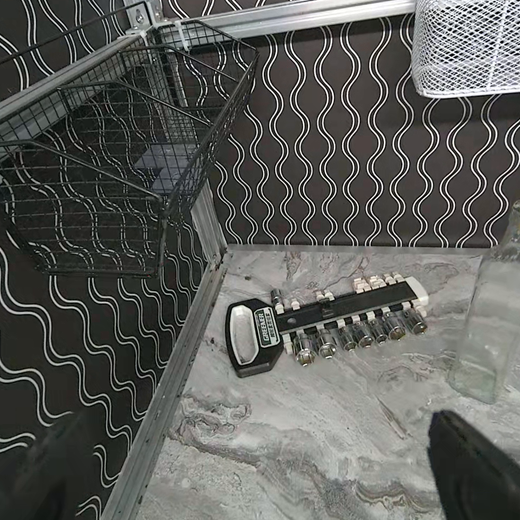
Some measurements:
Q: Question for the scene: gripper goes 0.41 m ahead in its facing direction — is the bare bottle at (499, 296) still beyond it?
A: No.
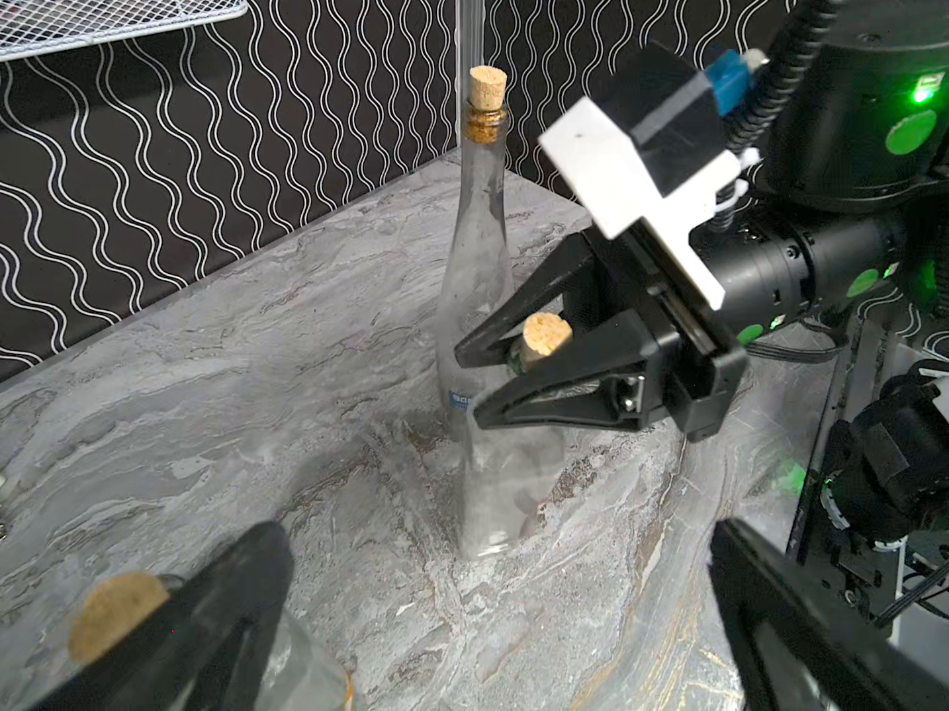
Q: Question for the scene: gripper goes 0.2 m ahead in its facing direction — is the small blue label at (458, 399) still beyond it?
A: Yes.
